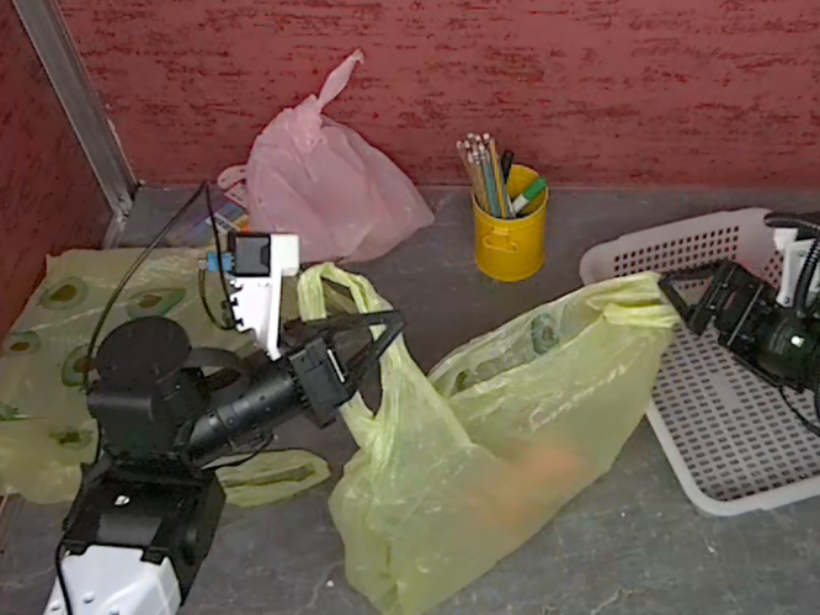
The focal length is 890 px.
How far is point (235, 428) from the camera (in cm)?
62.8
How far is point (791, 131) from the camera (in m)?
1.178
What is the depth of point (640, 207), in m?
1.228
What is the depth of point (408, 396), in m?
0.713
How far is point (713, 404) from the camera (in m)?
1.016
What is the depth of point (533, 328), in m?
0.813
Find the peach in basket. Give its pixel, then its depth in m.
(500, 499), 0.771 m
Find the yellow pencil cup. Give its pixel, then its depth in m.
(502, 247), 1.078 m
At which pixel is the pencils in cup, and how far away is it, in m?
(500, 183), 1.058 m
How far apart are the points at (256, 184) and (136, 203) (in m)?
0.348
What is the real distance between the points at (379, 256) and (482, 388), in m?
0.382
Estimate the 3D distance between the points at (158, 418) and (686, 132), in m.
0.825
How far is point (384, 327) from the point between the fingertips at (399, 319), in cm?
1.4
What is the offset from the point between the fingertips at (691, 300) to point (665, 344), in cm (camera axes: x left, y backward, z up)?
2.0, -2.5, -4.3
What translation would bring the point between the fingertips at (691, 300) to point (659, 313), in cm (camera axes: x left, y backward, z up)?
3.9, 5.5, -1.0
